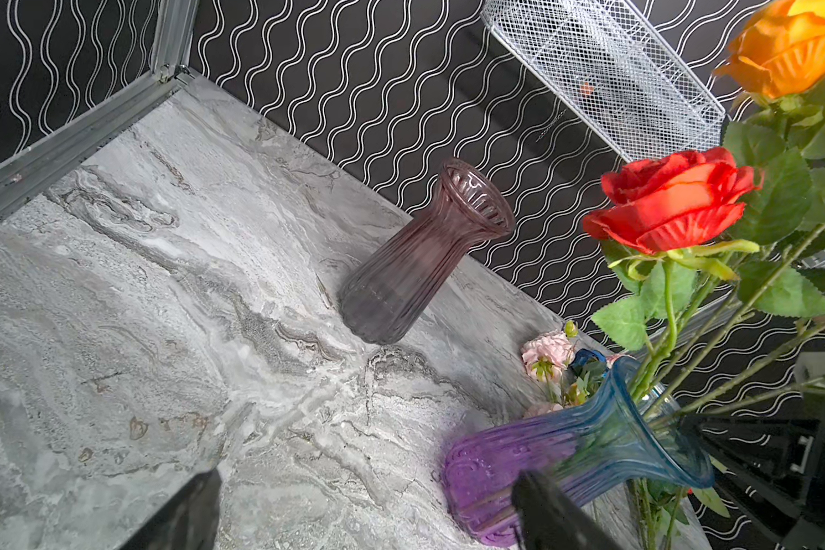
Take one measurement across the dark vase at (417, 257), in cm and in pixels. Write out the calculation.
True size ~ 22.8 cm
Edges: (348, 327), (491, 183)
Size in pixels = sqrt((491 - 348)**2 + (327 - 183)**2) = 203 px
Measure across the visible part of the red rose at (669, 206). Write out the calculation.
True size ~ 5.0 cm
Edges: (660, 160), (678, 248)
Size in pixels = sqrt((678 - 660)**2 + (248 - 160)**2) = 90 px
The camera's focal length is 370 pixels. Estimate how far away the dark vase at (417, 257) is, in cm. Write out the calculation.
Distance from the camera = focal length * true size / size in pixels = 370 * 22.8 / 203 = 41.6 cm
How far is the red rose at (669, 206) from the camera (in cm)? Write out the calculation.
Distance from the camera = focal length * true size / size in pixels = 370 * 5.0 / 90 = 20.6 cm
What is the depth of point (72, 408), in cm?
27.2
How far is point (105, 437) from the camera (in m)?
0.27
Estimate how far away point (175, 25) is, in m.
0.58
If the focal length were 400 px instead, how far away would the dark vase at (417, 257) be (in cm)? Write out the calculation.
Distance from the camera = focal length * true size / size in pixels = 400 * 22.8 / 203 = 44.9 cm
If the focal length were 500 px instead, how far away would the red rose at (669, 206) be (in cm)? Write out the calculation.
Distance from the camera = focal length * true size / size in pixels = 500 * 5.0 / 90 = 27.8 cm
